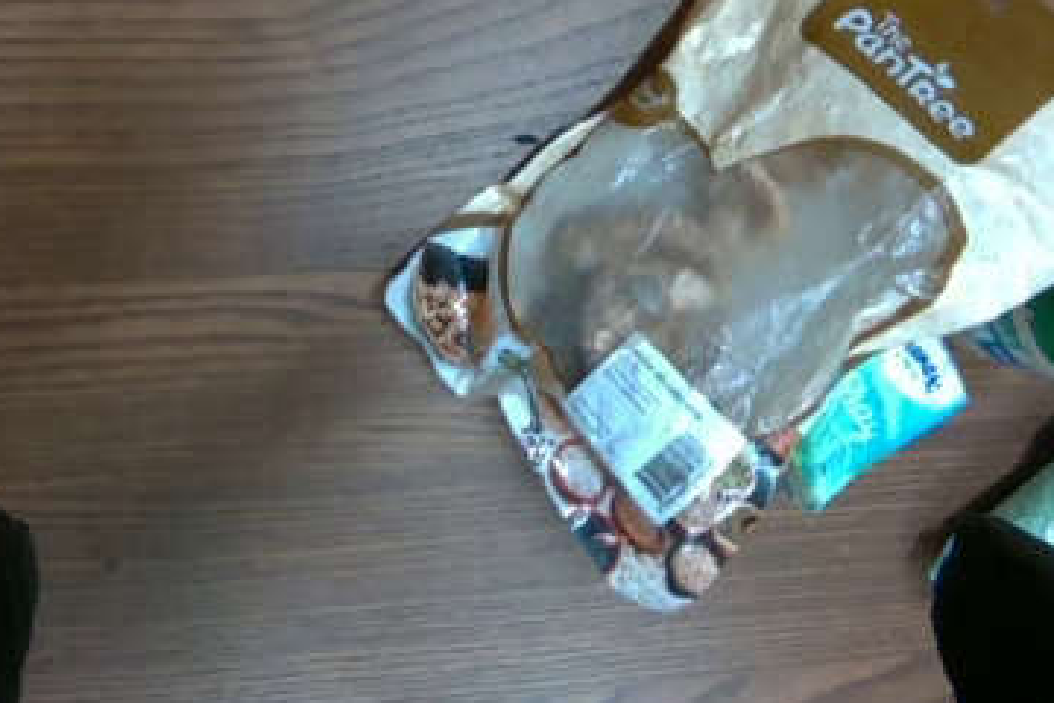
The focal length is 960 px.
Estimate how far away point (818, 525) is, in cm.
36.2
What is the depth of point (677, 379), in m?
0.29
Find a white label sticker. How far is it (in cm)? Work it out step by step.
Position in the image: (666, 440)
Endpoints: (593, 372), (707, 486)
Span in the image = √((707 - 593)² + (486 - 372)²) = 161 px
Actual span ≈ 4.8 cm
Depth = focal length × actual span / span in the image = 960 × 4.8 / 161 = 28.6 cm
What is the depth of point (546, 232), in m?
0.32
